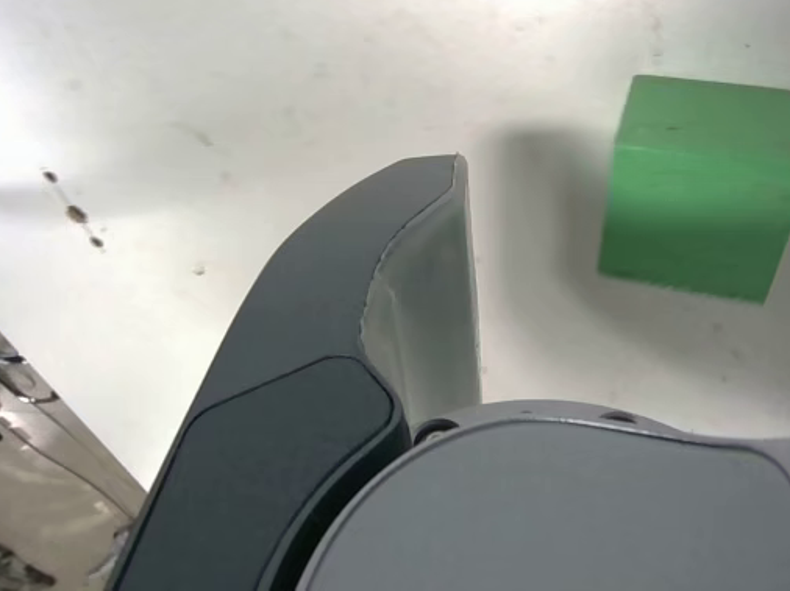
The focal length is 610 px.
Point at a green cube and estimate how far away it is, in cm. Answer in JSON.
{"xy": [706, 184], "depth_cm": 13.6}
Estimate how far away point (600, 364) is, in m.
0.23
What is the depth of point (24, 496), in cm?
312.3
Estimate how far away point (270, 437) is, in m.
0.07
